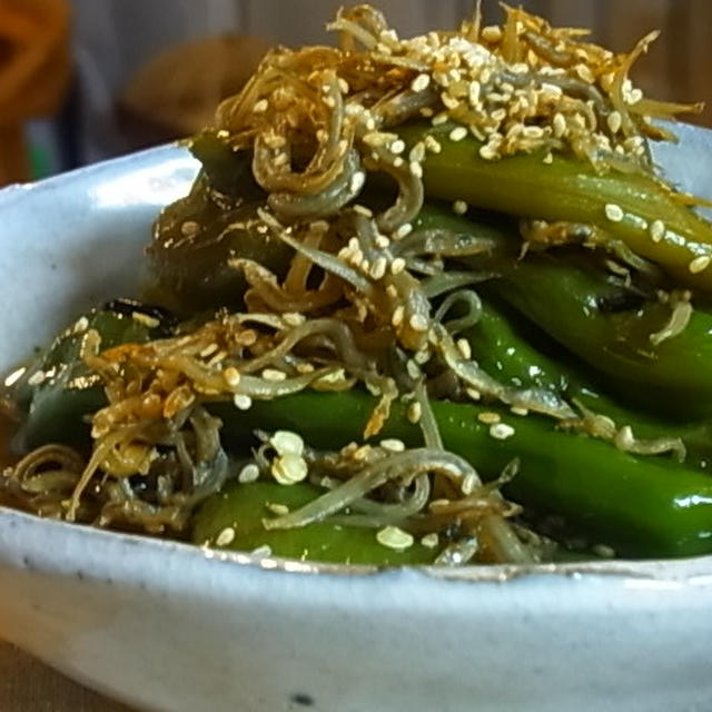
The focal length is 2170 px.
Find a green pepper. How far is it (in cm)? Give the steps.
Pixel: (300, 542)
Endpoints: (200, 508), (434, 557)
Span in the image = sqrt((434 - 200)^2 + (557 - 508)^2) = 239 px
Physical span ≈ 3.8 cm
Depth = focal length * physical span / span in the image = 2170 * 3.8 / 239 = 34.5 cm
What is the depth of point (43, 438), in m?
0.383
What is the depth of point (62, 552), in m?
0.324
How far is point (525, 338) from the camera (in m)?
0.364
